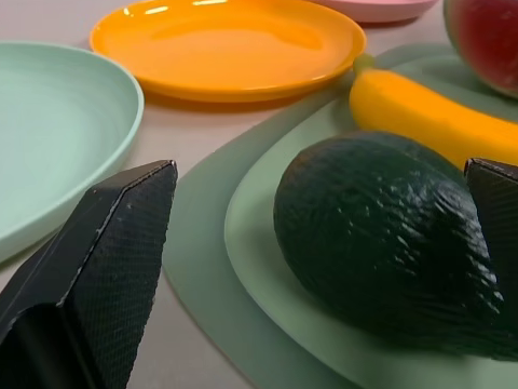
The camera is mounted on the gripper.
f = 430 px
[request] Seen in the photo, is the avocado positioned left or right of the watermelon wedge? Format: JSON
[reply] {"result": "left"}
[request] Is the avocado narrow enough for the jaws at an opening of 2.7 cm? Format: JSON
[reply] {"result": false}
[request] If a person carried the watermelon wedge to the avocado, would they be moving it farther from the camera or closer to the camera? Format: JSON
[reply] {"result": "closer"}
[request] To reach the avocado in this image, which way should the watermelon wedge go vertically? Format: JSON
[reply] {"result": "down"}
